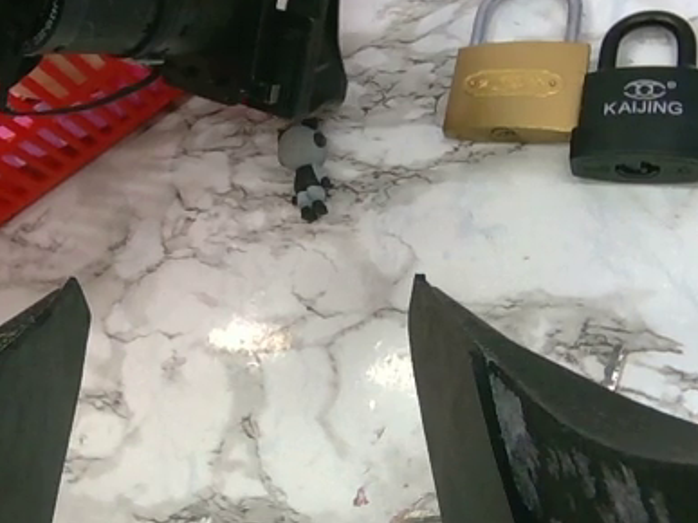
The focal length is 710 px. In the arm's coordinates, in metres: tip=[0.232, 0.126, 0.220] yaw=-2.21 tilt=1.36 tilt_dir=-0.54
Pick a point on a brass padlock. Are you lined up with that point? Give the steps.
Brass padlock: at (516, 89)
Spot straight below the gripper: (466, 441)
Error right in the image ≈ 0.051 m
Error up in the image ≈ 0.163 m
Image right, in the arm's axes = (cos(yaw), sin(yaw)) = (cos(-2.21), sin(-2.21)) = (-0.597, -0.803)
Image up, in the arm's axes = (-sin(yaw), cos(yaw)) = (0.803, -0.597)
Move = error right × image right + error up × image up = 0.051 × (-0.597, -0.803) + 0.163 × (0.803, -0.597) = (0.100, -0.138) m
Target = tip + move = (0.232, 0.126) + (0.100, -0.138) = (0.332, -0.012) m
Distance to move = √(0.100² + (-0.138)²) = 0.170 m
Lined up (within 0.02 m)? 0.170 ≥ 0.02, so no
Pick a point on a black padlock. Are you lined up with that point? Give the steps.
Black padlock: at (641, 134)
Spot straight below the gripper: (466, 441)
Error right in the image ≈ 0.098 m
Error up in the image ≈ 0.116 m
Image right, in the arm's axes = (cos(yaw), sin(yaw)) = (cos(-2.21), sin(-2.21)) = (-0.597, -0.803)
Image up, in the arm's axes = (-sin(yaw), cos(yaw)) = (0.803, -0.597)
Move = error right × image right + error up × image up = 0.098 × (-0.597, -0.803) + 0.116 × (0.803, -0.597) = (0.035, -0.148) m
Target = tip + move = (0.232, 0.126) + (0.035, -0.148) = (0.267, -0.022) m
Distance to move = √(0.035² + (-0.148)²) = 0.152 m
Lined up (within 0.02 m)? 0.152 ≥ 0.02, so no
